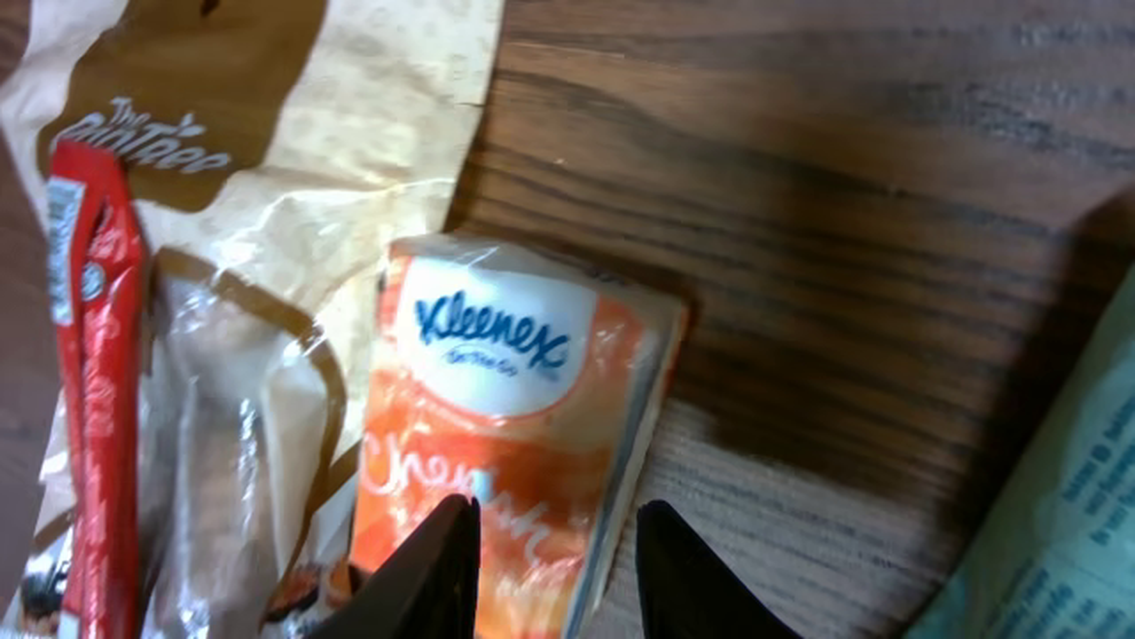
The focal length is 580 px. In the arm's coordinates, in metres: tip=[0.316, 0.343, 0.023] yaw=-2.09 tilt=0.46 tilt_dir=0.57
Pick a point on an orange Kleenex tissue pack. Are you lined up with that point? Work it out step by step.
Orange Kleenex tissue pack: at (525, 348)
Spot straight below the gripper: (570, 516)
Error right in the image ≈ -0.007 m
Error up in the image ≈ 0.030 m
Image right, in the arm's axes = (cos(yaw), sin(yaw)) = (cos(-2.09), sin(-2.09)) = (-0.496, -0.868)
Image up, in the arm's axes = (-sin(yaw), cos(yaw)) = (0.868, -0.496)
Move = error right * image right + error up * image up = -0.007 * (-0.496, -0.868) + 0.030 * (0.868, -0.496) = (0.030, -0.009) m
Target = tip + move = (0.316, 0.343) + (0.030, -0.009) = (0.346, 0.334) m
Length of the move = sqrt(0.030^2 + (-0.009)^2) = 0.031 m
Lined up (within 0.02 m)? 0.031 >= 0.02, so no
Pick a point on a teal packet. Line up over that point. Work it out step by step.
Teal packet: at (1041, 583)
Spot straight below the gripper: (570, 516)
Error right in the image ≈ 0.063 m
Error up in the image ≈ 0.008 m (measured in the arm's xy plane; from this camera angle, the point appears below the landing spot)
Image right, in the arm's axes = (cos(yaw), sin(yaw)) = (cos(-2.09), sin(-2.09)) = (-0.496, -0.868)
Image up, in the arm's axes = (-sin(yaw), cos(yaw)) = (0.868, -0.496)
Move = error right * image right + error up * image up = 0.063 * (-0.496, -0.868) + 0.008 * (0.868, -0.496) = (-0.024, -0.059) m
Target = tip + move = (0.316, 0.343) + (-0.024, -0.059) = (0.292, 0.284) m
Length of the move = sqrt((-0.024)^2 + (-0.059)^2) = 0.064 m
Lined up before the move (within 0.02 m)? 0.064 >= 0.02, so no
